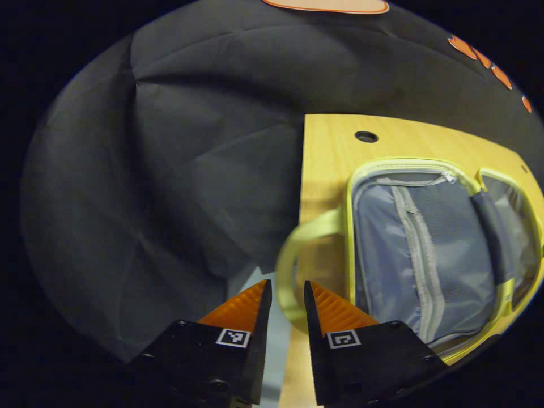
distance camera to pixel (259, 306)	10cm.
pixel (184, 254) distance from lens	60cm.
Euclidean pixel (228, 308)–pixel (149, 131)	51cm.
pixel (149, 131) depth value	37cm.
line length pixel (259, 306) to pixel (186, 150)	49cm.
which farther pixel (228, 308) vs pixel (249, 190)	Pixel (249, 190).
sensor-to-pixel (186, 150) distance	45cm.
